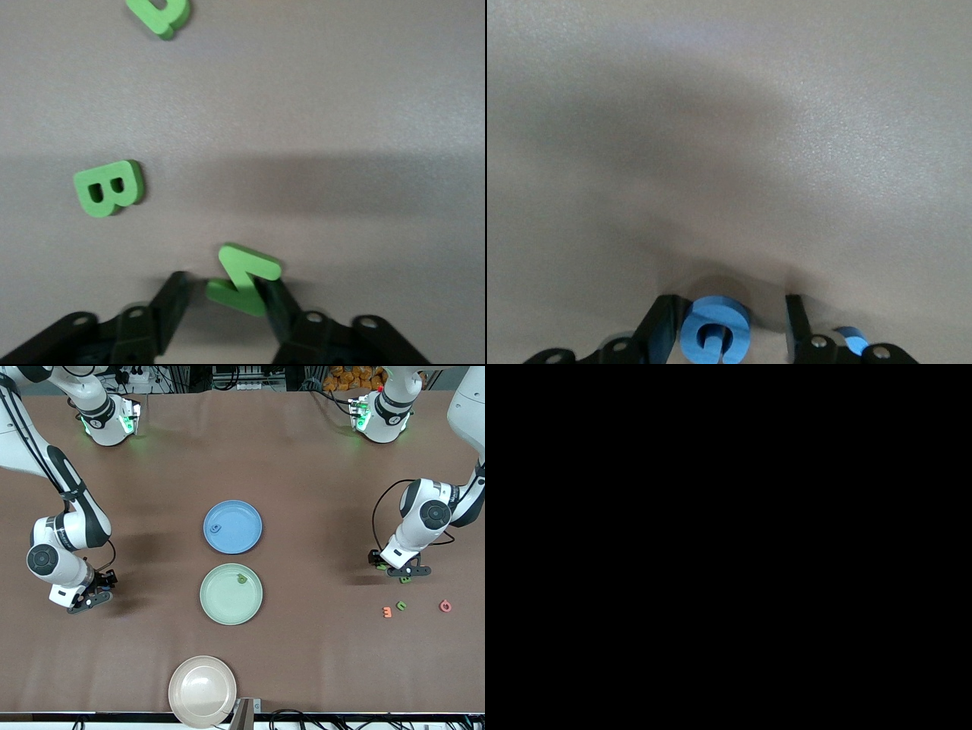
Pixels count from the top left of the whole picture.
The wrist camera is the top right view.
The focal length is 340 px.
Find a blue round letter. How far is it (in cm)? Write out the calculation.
Location: (715, 339)
Edge pixels: (679, 332), (750, 332)
Size in pixels = 750 - 679 = 71 px
True size ≈ 3.1 cm
Distance from the camera = focal length * true size / size in pixels = 340 * 3.1 / 71 = 14.8 cm
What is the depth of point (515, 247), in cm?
14.6
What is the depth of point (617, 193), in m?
0.14
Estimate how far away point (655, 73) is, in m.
0.14
